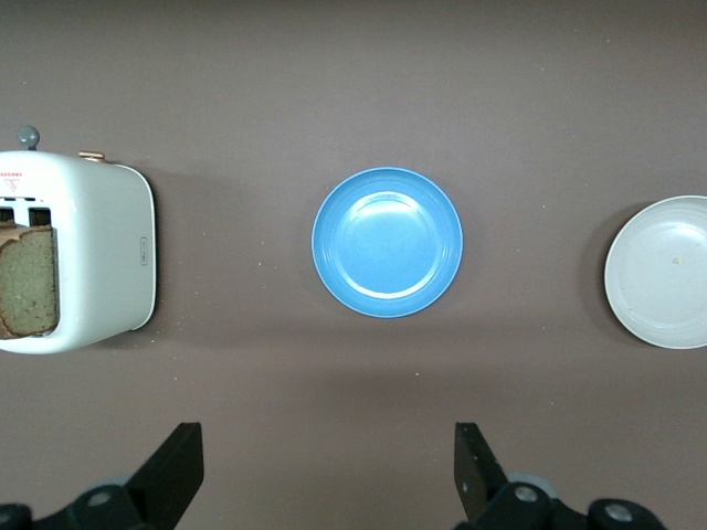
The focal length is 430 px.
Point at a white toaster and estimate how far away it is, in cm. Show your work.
Location: (96, 201)
Edge pixels: (77, 157), (77, 347)
Apparent size = 347 - 157 = 190 px
Real size ≈ 21.4 cm
Depth = focal length × real size / apparent size = 430 × 21.4 / 190 = 48.4 cm
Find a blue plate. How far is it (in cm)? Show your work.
Location: (387, 234)
Edge pixels: (312, 242), (462, 242)
Apparent size = 462 - 312 = 150 px
Real size ≈ 19.9 cm
Depth = focal length × real size / apparent size = 430 × 19.9 / 150 = 57.0 cm
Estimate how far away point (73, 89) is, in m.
0.599
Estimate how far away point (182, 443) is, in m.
0.134
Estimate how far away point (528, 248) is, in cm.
57.9
